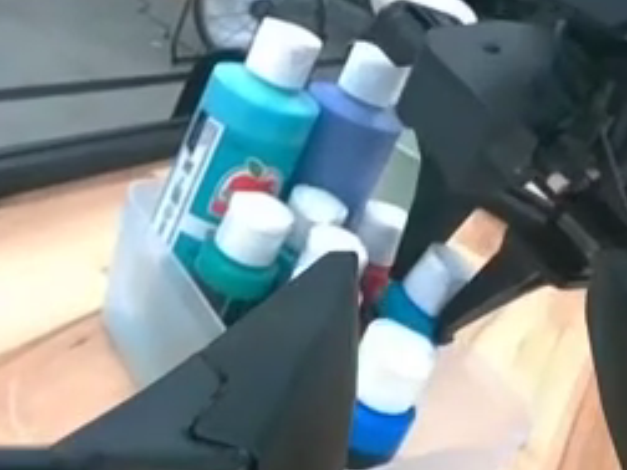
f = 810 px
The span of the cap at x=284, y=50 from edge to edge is 3 centimetres.
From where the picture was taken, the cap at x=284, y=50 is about 34 centimetres away.
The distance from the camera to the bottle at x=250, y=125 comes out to 33 centimetres.
